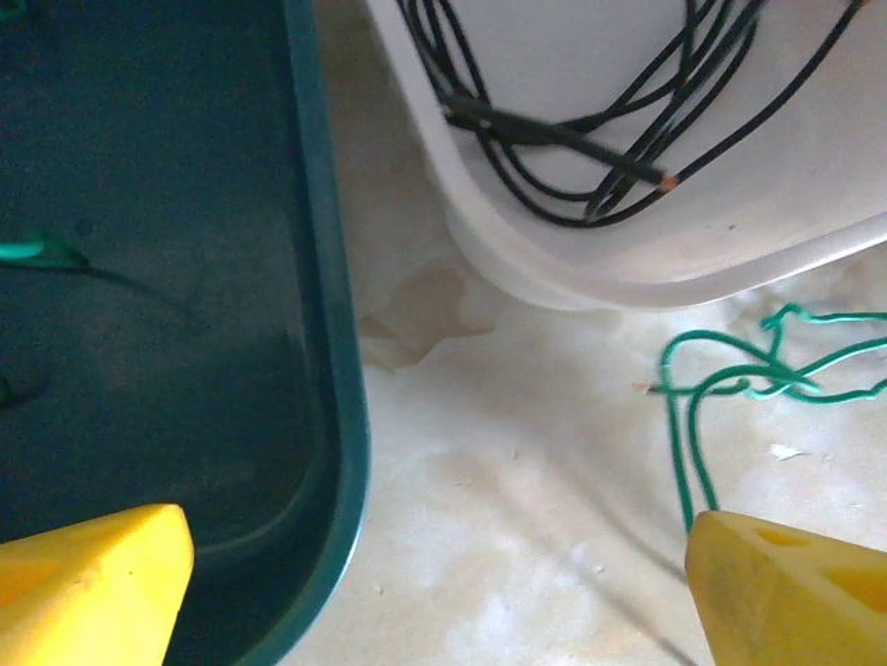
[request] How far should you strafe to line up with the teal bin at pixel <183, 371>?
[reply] Approximately 7.8 centimeters to the left.
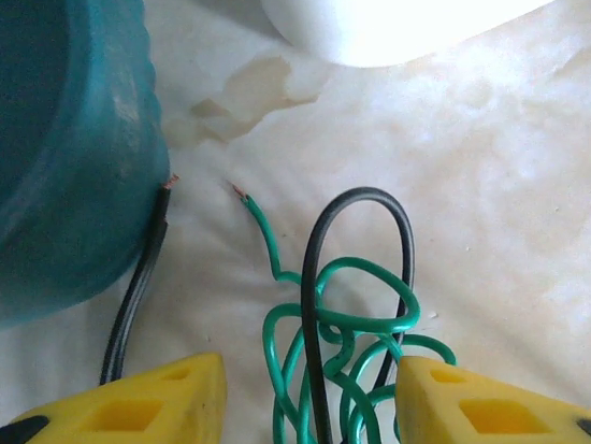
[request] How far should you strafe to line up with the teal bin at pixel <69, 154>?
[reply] Approximately 4.5 centimeters to the left.
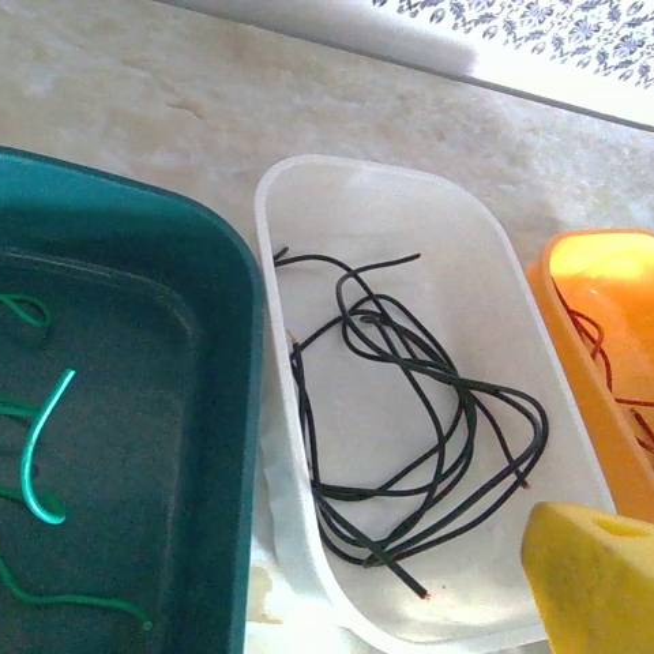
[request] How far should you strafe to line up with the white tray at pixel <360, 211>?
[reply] Approximately 6.5 centimeters to the right.
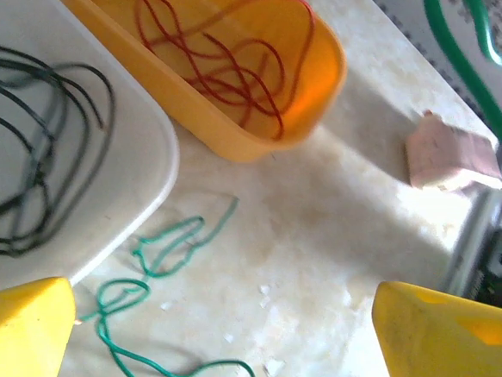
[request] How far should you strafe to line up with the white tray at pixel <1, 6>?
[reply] Approximately 16.9 centimeters to the left.
